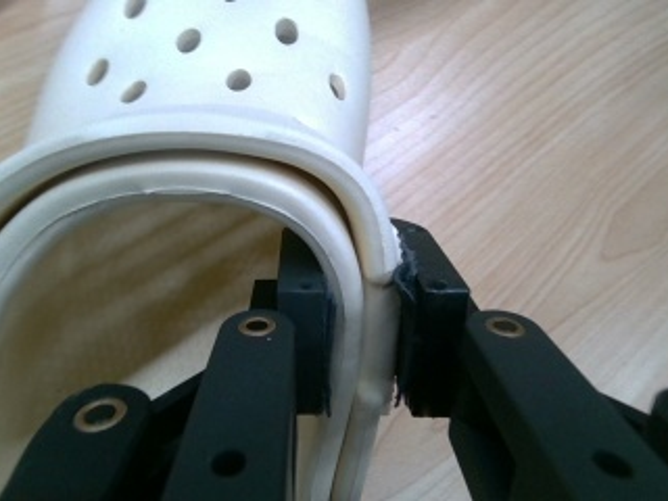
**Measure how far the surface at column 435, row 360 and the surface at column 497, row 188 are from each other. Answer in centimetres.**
13.8

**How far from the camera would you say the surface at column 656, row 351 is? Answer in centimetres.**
19.6

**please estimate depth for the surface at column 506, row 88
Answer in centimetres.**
22.0

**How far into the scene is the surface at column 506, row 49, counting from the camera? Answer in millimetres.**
227

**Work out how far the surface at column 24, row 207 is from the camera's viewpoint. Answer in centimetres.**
7.7

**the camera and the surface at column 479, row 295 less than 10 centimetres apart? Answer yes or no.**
no

